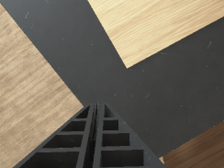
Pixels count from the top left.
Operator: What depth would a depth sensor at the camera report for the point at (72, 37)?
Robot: The camera is 48.1 centimeters from the point at (72, 37).
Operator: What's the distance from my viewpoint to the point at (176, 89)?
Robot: 49.8 centimeters.
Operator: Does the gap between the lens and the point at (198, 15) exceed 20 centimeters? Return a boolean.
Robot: true
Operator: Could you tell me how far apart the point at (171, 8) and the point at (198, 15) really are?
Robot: roughly 5.2 centimeters
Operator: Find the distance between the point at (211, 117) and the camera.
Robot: Roughly 51.1 centimeters.
